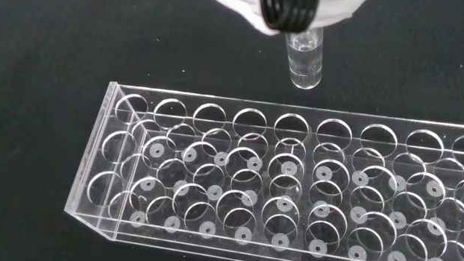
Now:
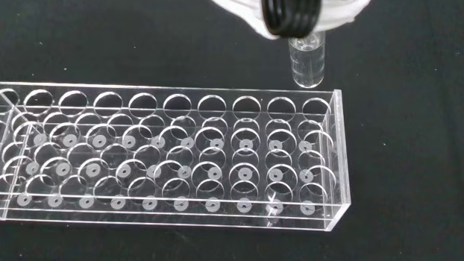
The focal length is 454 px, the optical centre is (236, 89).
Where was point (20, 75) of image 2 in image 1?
[141, 78]
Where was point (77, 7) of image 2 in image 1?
[203, 6]
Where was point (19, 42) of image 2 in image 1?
[140, 41]
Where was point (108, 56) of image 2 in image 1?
[236, 63]
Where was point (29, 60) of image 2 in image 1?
[150, 62]
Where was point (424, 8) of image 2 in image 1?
out of view
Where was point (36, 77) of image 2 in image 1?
[157, 82]
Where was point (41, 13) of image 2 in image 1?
[164, 10]
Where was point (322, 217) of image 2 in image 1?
out of view
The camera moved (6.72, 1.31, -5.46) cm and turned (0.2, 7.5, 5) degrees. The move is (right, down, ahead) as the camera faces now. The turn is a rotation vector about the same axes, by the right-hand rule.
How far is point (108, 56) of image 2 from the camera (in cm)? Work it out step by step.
Same point in image 1: (236, 63)
Lens distortion: small
With the camera's turn undone = (236, 63) rotated by (-0.2, -7.5, -5) degrees = (174, 67)
Parallax in x = 174 - 108 = 66 px
Pixels from centre = 174 - 236 = -62 px
Depth = (focal length * move right - pixels from centre * move ahead) / parallax = (454 * 6.72 - (-62) * (-5.46)) / 66 = (3050.88 - 338.52) / 66 = 2712.36 / 66 = 41.1 cm
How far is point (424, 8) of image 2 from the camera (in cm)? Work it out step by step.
Same point in image 1: out of view, so can't triangulate
Estimated depth ~ 45.0 cm
